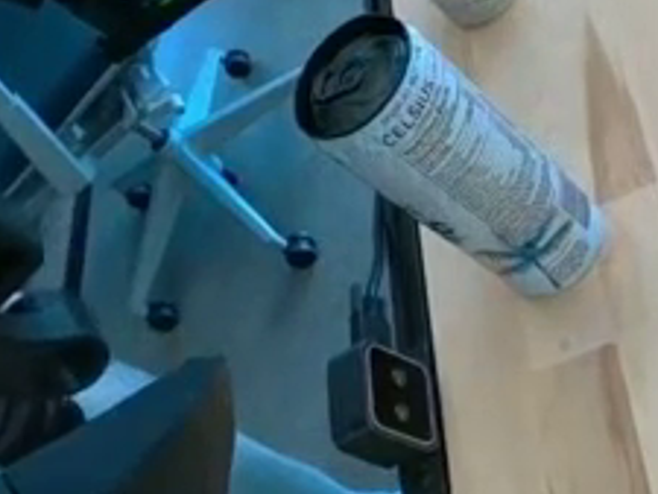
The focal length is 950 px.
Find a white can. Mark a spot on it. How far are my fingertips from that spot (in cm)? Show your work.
Where the fingertips would meet: pixel (526, 408), depth ≈ 10.9 cm
White can: pixel (396, 112), depth ≈ 34.4 cm
Ahead = object depth − fingertip depth = 34.4 − 10.9 = 23.5 cm
Right of the fingertips ≈ -2.4 cm
Down from the fingertips ≈ -6.7 cm
Straight-line distance = √(ahead² + right² + down²) = √(23.5² + (-2.4)² + (-6.7)²) = 24.6 cm
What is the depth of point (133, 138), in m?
2.149
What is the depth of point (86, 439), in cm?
8.2
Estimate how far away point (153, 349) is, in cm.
201.7
